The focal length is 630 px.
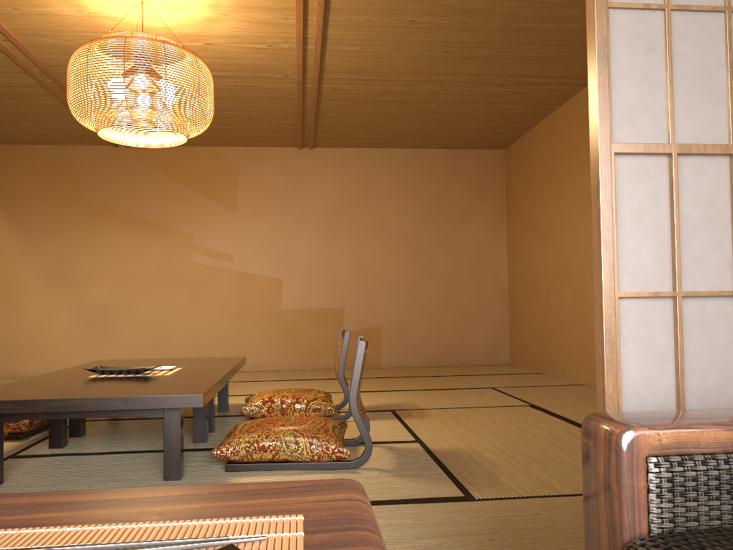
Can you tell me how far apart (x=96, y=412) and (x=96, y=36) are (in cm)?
278

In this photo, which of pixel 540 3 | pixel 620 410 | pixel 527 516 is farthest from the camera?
pixel 540 3

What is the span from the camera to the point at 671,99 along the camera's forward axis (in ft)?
4.25

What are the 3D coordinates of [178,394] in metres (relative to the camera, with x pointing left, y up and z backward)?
(0.74, -0.42, -2.48)

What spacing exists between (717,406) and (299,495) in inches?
78.4

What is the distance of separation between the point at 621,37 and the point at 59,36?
3.48m

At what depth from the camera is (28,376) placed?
6771 millimetres

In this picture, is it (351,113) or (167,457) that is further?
(351,113)

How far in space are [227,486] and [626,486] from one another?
504 millimetres

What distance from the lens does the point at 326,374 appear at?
6.61 metres

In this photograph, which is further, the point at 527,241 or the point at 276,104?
the point at 527,241

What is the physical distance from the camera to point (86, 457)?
9.87 feet

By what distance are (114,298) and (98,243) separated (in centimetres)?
63

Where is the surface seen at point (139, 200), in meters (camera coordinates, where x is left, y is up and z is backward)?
(2.49, 0.96, -6.95)

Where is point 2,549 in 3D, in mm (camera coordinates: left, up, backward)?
(277, -199, -484)

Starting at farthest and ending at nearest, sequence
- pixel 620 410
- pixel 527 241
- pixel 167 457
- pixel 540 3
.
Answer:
1. pixel 527 241
2. pixel 540 3
3. pixel 167 457
4. pixel 620 410

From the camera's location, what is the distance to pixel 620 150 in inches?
50.1

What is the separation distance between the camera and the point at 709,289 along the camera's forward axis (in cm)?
247

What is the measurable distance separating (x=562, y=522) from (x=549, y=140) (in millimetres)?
4760

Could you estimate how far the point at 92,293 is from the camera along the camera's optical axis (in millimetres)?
6868

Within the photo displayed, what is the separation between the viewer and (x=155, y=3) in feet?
12.3

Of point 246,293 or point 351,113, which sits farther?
point 246,293

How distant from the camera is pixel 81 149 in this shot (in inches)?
272
